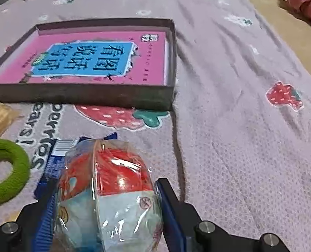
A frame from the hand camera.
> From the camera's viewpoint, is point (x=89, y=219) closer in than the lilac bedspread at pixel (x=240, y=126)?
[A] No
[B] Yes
B
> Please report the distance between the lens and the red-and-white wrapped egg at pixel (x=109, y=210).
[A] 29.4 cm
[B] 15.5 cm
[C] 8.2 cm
C
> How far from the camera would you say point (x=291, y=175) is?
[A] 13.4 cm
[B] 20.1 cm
B
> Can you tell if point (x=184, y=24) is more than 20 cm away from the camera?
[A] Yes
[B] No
A
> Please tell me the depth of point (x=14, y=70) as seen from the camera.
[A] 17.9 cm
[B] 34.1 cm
B
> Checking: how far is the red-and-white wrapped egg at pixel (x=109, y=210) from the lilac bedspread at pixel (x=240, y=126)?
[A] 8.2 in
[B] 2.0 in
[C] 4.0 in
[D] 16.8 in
A
